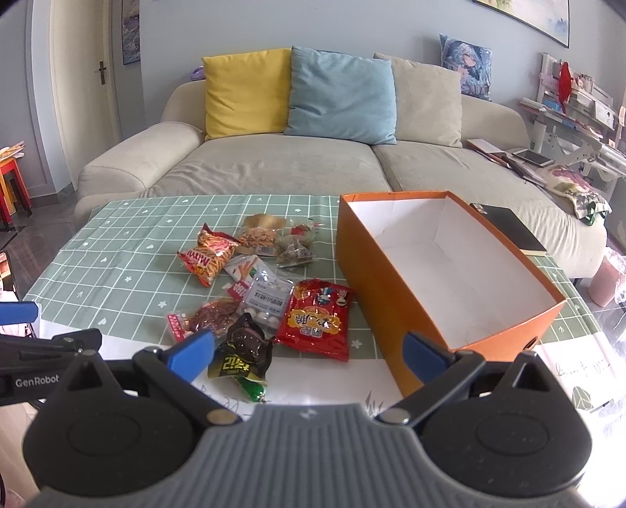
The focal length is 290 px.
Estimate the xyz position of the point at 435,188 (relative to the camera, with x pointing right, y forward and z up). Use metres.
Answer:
(0.362, 0.771, 0.218)

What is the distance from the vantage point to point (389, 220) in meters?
0.49

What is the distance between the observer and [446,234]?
501 millimetres

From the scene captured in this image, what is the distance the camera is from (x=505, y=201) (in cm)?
76.4

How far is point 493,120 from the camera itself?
3.902 feet

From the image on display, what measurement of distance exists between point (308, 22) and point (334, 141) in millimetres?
768

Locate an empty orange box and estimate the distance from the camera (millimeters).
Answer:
(442, 274), 469 millimeters

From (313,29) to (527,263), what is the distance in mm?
1459

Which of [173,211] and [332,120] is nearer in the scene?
[173,211]

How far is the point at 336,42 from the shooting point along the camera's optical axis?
1.17 meters

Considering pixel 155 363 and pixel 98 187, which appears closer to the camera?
pixel 155 363

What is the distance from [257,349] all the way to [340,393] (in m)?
0.11

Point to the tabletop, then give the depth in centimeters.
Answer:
(117, 250), 50.7 centimeters

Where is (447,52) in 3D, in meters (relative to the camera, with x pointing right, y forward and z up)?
(0.713, 1.097, 1.101)

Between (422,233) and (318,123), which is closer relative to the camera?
(422,233)

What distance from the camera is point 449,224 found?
0.49m

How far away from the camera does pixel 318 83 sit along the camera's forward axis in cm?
101.0

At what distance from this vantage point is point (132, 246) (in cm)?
52.0

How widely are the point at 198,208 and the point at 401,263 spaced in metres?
0.46
